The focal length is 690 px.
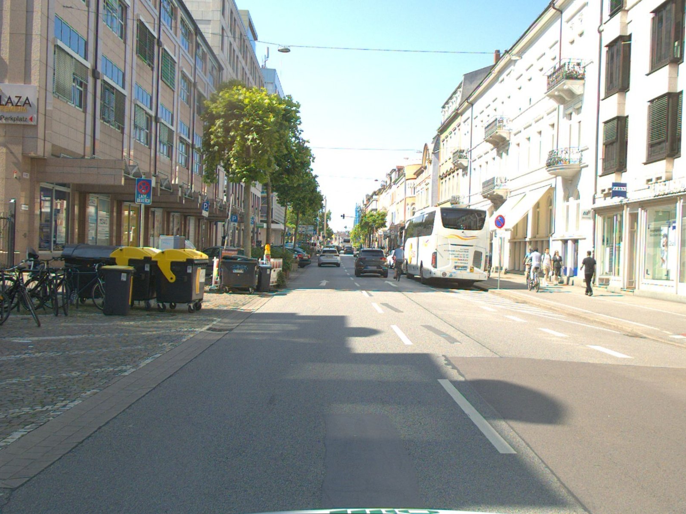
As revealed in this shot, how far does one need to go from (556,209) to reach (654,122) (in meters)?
11.8

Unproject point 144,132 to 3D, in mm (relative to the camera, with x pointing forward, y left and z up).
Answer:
(39620, 11354, 6821)

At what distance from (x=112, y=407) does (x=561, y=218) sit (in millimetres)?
33574

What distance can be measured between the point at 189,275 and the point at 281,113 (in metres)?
11.7

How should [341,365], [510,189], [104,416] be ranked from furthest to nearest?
[510,189], [341,365], [104,416]

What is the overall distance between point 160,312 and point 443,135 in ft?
219

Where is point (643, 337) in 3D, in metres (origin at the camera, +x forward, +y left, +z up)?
(14.09, -6.14, -1.56)

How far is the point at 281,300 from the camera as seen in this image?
819 inches

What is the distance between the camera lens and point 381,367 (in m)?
8.89

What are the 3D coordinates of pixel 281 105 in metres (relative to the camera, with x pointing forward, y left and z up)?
(26.24, 2.33, 5.47)

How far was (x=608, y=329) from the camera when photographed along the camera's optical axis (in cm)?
1547

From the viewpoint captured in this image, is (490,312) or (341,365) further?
(490,312)

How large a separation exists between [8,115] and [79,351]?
1855cm

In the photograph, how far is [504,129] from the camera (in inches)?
1891

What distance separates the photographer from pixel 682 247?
24.0 m

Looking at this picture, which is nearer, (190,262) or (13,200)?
(190,262)

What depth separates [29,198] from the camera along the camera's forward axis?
2628 centimetres

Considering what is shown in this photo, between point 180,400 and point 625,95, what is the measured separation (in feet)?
90.2

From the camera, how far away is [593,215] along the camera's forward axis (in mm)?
32401

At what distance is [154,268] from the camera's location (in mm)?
16719

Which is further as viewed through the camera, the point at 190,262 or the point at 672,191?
the point at 672,191

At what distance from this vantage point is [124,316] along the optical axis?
49.7 ft

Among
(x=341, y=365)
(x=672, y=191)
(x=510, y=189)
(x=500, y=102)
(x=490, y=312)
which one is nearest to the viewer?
(x=341, y=365)
